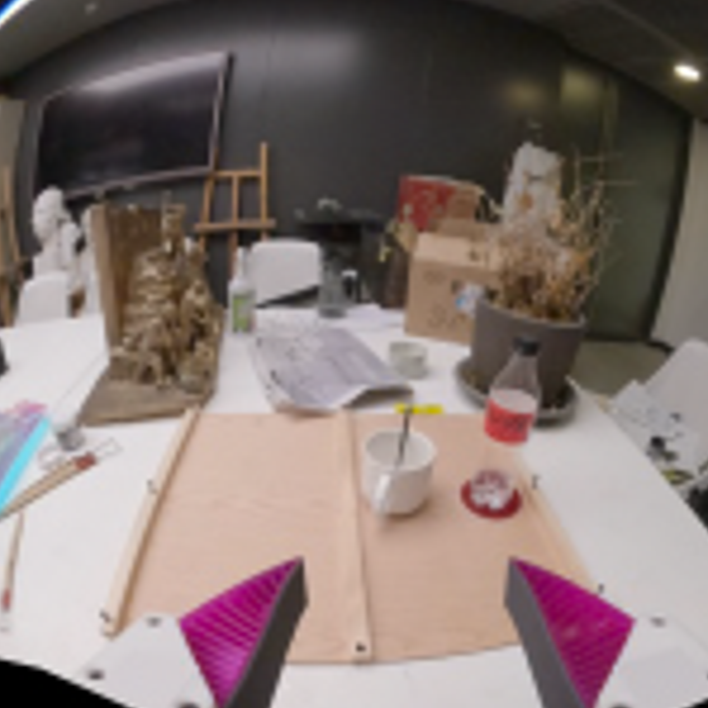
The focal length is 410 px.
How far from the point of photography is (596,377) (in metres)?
2.749

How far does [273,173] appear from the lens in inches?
95.80

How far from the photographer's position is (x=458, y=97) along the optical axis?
236.5cm

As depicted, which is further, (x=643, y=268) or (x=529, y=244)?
(x=643, y=268)

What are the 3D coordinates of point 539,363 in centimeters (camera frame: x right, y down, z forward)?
(33.1, 1.1, 69.6)

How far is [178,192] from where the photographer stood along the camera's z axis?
7.763 feet

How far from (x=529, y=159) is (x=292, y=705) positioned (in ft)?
8.486

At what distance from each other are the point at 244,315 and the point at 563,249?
2.466ft

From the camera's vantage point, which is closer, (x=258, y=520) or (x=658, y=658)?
(x=658, y=658)

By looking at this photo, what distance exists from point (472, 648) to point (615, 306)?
12.822 ft

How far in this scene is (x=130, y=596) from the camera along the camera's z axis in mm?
358

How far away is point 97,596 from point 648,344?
4.740 m

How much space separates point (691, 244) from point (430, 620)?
172.63 inches

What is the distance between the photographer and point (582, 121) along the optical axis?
8.285 ft

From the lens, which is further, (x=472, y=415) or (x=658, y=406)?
(x=658, y=406)

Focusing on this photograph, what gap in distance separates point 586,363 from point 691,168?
2.515 meters

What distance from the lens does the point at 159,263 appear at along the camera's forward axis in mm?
818

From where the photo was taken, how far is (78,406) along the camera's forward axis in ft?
2.360

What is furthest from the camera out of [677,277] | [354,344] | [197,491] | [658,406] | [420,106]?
[677,277]

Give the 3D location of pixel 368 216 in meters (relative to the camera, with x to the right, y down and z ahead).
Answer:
(0.062, -0.787, 2.275)

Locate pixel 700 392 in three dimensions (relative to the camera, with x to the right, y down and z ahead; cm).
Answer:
(125.5, 9.2, 112.1)

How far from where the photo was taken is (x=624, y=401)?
132.4 centimetres

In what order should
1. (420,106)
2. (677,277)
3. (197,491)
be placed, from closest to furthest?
1. (197,491)
2. (420,106)
3. (677,277)
